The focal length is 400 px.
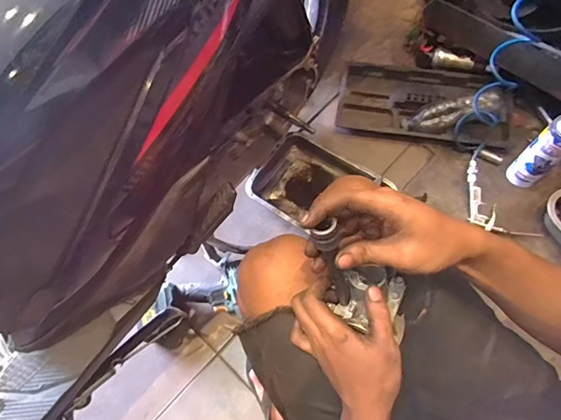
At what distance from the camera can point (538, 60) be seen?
91.1 centimetres

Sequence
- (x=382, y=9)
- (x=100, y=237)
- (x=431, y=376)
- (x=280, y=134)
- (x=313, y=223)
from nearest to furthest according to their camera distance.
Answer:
(x=313, y=223)
(x=431, y=376)
(x=100, y=237)
(x=280, y=134)
(x=382, y=9)

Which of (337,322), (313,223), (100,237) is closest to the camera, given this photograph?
(313,223)

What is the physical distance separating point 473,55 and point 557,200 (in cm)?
42.7

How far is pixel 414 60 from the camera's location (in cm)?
114.8

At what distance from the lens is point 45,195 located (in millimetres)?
350

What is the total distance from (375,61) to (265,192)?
0.541 meters

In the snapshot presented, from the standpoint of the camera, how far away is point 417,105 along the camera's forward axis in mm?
1037

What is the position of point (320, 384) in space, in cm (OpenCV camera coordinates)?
(4.5, 19.6, 44.4)

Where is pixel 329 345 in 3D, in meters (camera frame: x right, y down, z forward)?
(0.048, 0.132, 0.383)

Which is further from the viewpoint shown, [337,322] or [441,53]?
[441,53]

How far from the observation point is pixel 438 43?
3.558 feet

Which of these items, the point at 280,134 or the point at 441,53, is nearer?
the point at 280,134

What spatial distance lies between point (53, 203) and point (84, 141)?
69mm

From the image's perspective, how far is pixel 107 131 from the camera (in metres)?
0.341

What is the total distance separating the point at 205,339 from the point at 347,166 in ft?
1.740

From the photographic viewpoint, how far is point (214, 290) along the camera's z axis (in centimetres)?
86.6

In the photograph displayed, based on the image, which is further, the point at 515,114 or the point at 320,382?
the point at 515,114

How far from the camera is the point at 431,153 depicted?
1042 mm

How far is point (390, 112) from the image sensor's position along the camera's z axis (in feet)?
3.467

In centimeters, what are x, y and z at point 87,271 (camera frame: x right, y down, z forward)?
(-32.3, 10.3, 66.0)

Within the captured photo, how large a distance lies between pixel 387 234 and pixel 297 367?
208mm

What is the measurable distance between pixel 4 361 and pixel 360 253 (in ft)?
1.712
